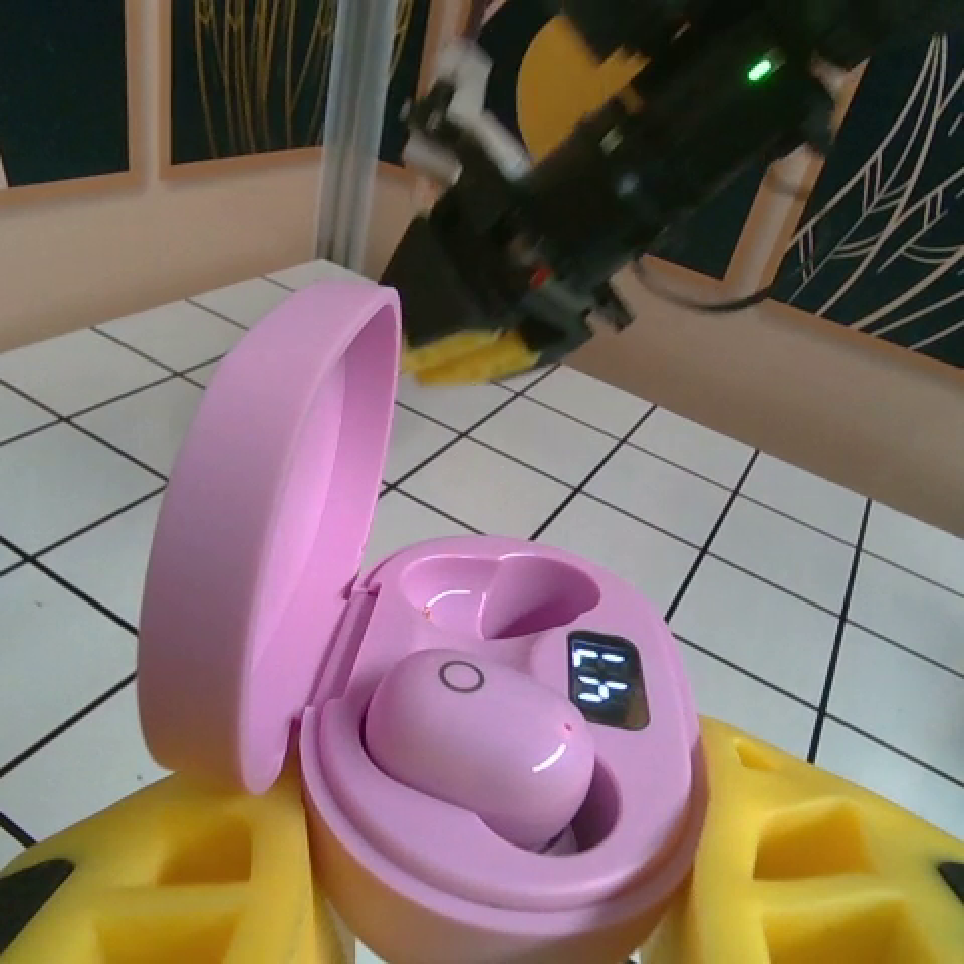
> How wide is the earbud where the fingers would close on it? Reply in plain English.
Around 0.013 m across.
> Which of these two is further from the camera: the small display, the lid? Reply in plain English.
The farther one is the small display.
> what length is the earbud
Reply in plain English.
I'd guess 0.021 m.
